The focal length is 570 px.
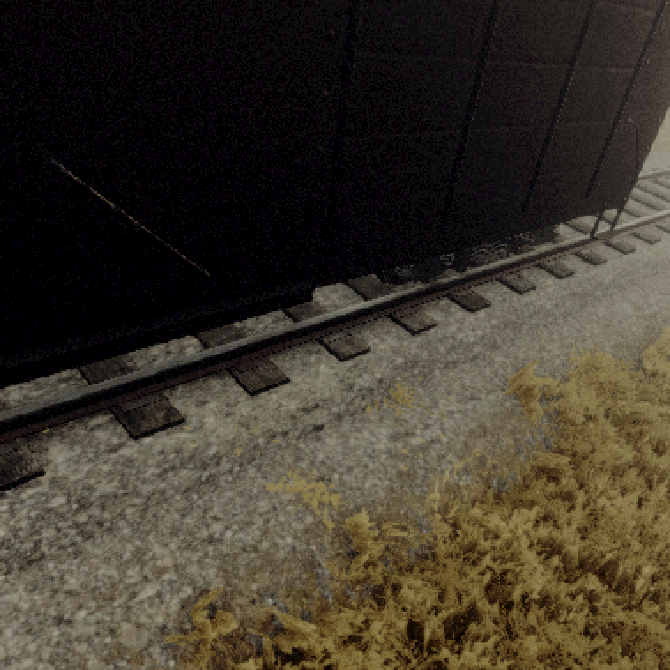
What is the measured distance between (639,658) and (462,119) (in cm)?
442

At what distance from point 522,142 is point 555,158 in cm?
75

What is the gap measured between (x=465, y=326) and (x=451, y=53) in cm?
316

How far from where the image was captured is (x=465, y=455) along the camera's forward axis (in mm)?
5166

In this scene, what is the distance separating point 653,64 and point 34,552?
7386 millimetres

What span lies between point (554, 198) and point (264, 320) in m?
3.50

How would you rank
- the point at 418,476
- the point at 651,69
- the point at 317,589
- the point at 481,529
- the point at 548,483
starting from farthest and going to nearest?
the point at 651,69 > the point at 548,483 > the point at 418,476 > the point at 481,529 > the point at 317,589

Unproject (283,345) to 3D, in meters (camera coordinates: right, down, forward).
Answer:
(-0.48, 0.14, 5.76)

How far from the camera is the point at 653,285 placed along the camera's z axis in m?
8.77

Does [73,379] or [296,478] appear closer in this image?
[296,478]

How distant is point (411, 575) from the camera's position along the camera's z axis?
411 cm

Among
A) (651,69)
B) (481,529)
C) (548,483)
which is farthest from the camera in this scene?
(651,69)

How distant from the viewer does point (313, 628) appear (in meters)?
3.54

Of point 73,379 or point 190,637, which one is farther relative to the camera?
point 73,379

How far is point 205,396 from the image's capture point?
513 cm

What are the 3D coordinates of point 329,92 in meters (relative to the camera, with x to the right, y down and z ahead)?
(0.00, -1.51, 3.81)

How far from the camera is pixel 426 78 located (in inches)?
167

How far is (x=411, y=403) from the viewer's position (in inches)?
220

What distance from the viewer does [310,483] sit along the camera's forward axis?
4586 mm

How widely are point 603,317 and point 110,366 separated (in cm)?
624

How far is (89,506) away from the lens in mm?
4129

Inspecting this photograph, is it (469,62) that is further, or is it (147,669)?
(469,62)

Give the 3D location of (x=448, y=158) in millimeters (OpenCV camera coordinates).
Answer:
(972, -1450, 4825)
